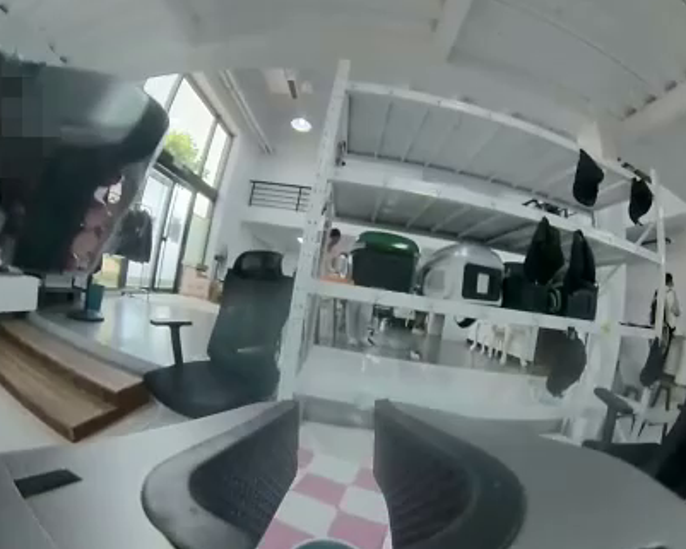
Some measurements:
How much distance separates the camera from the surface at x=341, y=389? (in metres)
about 0.90 m
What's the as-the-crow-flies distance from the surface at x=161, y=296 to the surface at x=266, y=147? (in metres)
about 4.38 m
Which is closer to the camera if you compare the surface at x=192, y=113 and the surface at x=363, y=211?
the surface at x=363, y=211
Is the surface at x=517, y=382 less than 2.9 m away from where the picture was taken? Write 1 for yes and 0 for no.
1
